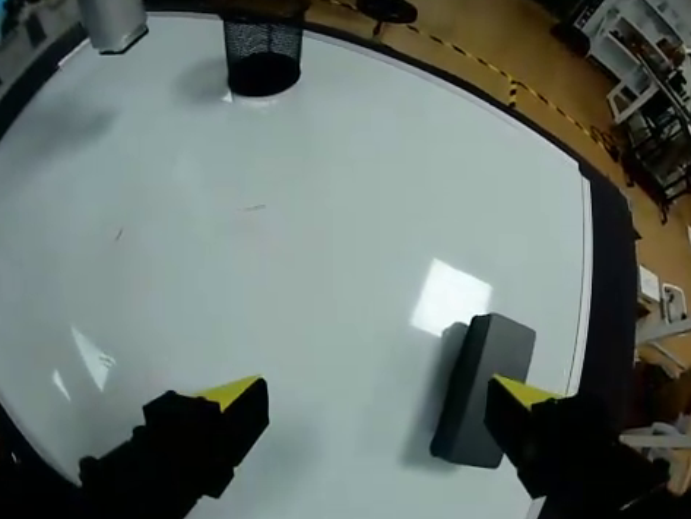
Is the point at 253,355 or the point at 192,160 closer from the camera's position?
the point at 253,355

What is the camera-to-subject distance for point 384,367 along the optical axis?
21.1 cm

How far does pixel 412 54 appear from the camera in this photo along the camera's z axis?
1594 millimetres

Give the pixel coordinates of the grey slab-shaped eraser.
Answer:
[481, 386]

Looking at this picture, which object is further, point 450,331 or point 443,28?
point 443,28

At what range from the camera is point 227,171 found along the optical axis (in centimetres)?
24.8

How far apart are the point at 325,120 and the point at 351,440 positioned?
0.279 metres

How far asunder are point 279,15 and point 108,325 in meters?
0.293

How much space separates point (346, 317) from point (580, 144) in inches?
92.15

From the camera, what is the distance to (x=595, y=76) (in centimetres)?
232.9

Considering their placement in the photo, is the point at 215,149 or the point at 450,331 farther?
the point at 215,149

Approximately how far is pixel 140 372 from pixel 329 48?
1.316 feet

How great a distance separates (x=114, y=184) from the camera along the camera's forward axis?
0.753ft

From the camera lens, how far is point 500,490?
0.182 metres

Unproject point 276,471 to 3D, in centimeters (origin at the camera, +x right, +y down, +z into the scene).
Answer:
(-5.2, 14.7, 17.5)

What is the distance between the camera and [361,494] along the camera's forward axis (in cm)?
17.5

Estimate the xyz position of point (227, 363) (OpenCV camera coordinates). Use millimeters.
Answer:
(-85, 72, 197)

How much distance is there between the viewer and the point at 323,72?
30.9cm
